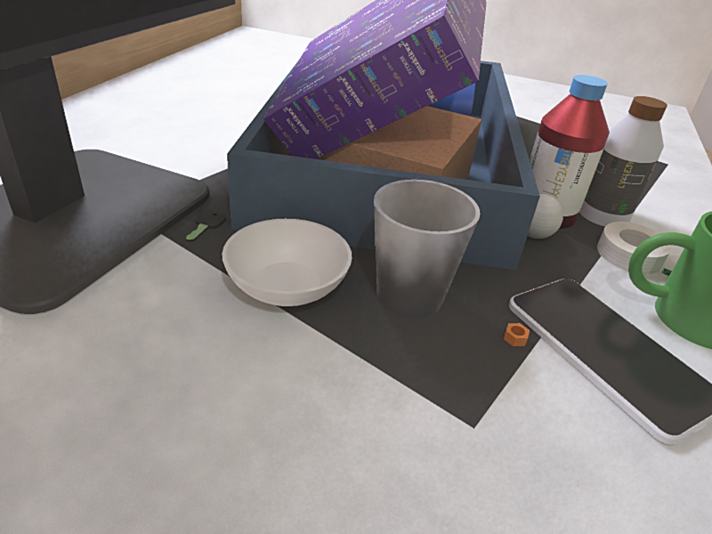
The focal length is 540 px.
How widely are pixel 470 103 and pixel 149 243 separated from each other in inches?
15.14

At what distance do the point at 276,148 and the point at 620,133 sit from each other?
0.342 metres

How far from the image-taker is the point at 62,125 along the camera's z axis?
46.0 cm

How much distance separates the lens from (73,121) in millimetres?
657

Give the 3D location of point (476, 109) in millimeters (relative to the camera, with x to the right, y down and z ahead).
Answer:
(171, -225, 774)

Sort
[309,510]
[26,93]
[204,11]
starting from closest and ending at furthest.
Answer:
[309,510] → [26,93] → [204,11]

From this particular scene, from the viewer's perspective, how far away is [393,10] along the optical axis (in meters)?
0.497

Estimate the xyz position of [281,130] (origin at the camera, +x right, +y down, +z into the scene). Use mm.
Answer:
(-69, -127, 507)

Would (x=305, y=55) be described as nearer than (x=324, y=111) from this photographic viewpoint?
No

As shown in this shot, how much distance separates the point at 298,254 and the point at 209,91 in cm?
42.6

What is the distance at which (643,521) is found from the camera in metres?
0.303

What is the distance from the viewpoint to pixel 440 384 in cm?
37.0

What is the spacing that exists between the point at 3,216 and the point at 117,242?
0.108 m

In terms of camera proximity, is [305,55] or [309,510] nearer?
[309,510]

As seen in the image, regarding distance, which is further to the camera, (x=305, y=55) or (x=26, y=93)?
(x=305, y=55)

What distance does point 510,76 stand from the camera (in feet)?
3.131

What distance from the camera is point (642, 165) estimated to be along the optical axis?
1.702ft

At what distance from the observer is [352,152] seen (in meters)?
0.510

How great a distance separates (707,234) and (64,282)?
475 mm

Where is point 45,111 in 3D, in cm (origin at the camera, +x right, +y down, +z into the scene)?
(-25.1, -12.6, 44.1)

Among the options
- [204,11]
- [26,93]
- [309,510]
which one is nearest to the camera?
[309,510]

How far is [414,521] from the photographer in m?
0.291

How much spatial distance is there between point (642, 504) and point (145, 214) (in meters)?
0.434
